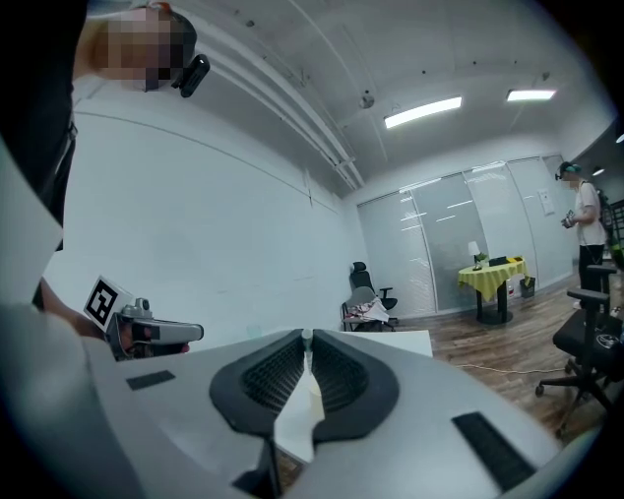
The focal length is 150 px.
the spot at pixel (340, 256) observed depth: 2.25 m
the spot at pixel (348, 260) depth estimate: 2.51 m
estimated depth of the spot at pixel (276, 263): 1.19 m
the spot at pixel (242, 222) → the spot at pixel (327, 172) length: 2.25 m
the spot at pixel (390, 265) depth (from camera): 2.44 m
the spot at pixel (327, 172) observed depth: 2.68 m
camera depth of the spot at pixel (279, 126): 1.69 m
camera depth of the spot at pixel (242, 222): 1.01 m
